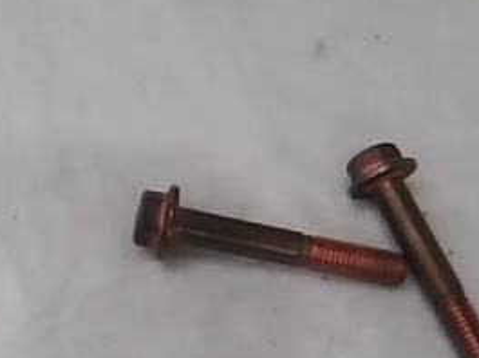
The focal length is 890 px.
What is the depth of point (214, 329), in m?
0.24
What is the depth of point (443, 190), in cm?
26.4
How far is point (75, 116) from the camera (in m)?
0.26
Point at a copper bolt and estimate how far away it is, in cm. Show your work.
Position in the image: (161, 221)
Edge pixels: (136, 218), (376, 247)
Size in the image = sqrt((376 - 136)^2 + (247 - 218)^2) = 242 px
Real size ≈ 6.7 cm
Depth = focal length * real size / size in the image = 890 * 6.7 / 242 = 24.6 cm
